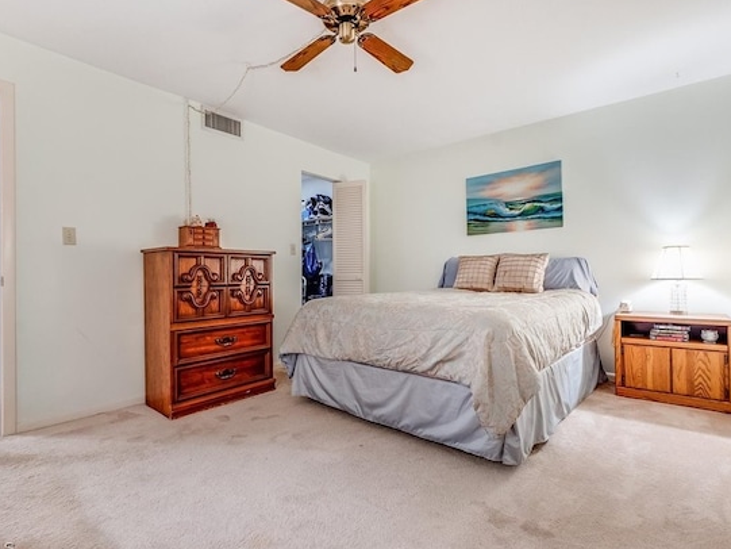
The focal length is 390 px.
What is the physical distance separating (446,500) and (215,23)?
2.76 meters

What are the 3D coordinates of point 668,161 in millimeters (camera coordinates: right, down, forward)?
(2442, -912, 3218)

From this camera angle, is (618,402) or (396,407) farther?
(618,402)

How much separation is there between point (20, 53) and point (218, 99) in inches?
49.4

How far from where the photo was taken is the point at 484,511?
1.55 metres

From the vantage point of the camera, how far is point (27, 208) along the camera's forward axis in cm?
237

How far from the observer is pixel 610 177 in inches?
137

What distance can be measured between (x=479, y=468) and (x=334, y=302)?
136 cm

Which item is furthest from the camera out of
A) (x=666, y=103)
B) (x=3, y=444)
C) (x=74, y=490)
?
(x=666, y=103)

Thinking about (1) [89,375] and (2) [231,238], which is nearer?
(1) [89,375]

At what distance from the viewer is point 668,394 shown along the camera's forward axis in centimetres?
286

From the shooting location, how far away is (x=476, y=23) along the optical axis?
2277 millimetres

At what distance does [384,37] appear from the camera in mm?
2409

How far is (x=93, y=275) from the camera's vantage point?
2.65 m

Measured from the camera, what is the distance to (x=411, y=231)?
476cm

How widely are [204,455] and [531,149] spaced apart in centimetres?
380

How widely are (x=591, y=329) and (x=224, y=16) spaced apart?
3.26 meters

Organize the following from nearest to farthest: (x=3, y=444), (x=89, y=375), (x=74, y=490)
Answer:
1. (x=74, y=490)
2. (x=3, y=444)
3. (x=89, y=375)

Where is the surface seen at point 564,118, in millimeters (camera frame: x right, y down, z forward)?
(1856, -1463, 3703)

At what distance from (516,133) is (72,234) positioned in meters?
3.95

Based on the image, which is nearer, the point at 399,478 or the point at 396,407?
the point at 399,478

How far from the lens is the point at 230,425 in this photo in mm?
2440

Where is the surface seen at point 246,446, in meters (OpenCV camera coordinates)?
(-0.66, 0.96, 2.13)
